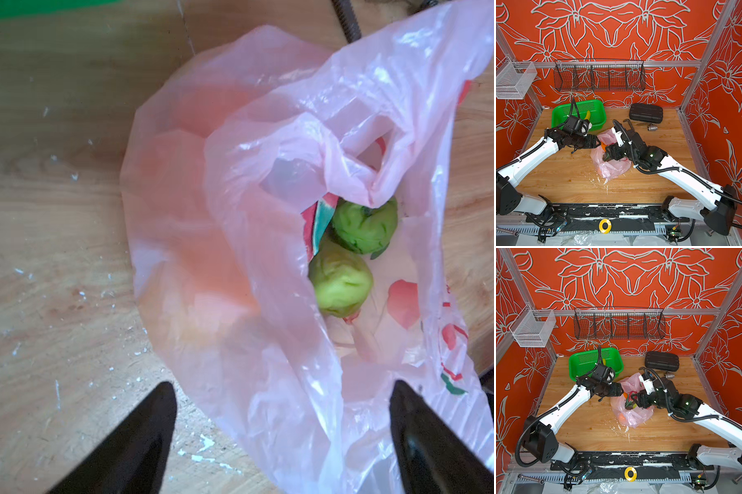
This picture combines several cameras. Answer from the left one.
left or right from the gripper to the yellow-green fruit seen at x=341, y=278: right
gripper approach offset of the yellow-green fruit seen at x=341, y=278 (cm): 14.2
